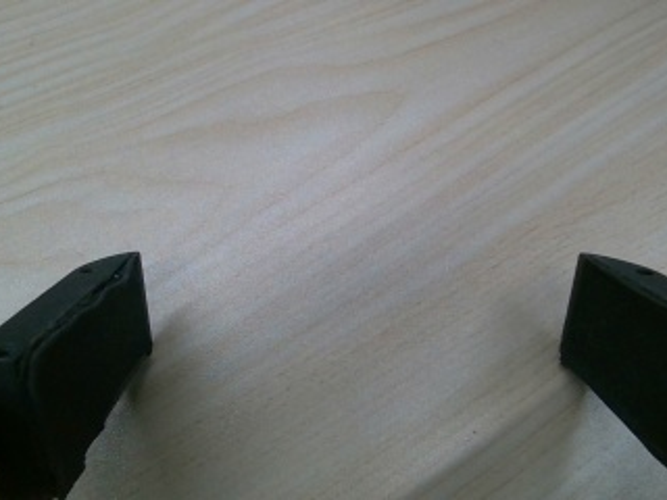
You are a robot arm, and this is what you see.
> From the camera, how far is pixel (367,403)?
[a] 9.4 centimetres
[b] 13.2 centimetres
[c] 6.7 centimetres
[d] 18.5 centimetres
a
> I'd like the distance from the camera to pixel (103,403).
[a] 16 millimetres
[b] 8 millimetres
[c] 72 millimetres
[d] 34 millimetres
c
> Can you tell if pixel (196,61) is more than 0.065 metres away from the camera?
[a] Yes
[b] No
a
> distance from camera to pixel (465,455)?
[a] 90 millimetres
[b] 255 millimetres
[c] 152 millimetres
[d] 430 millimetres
a
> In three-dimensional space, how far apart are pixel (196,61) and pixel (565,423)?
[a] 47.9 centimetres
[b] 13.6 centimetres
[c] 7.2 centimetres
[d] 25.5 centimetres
b
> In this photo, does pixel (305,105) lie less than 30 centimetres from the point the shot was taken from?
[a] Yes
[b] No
a
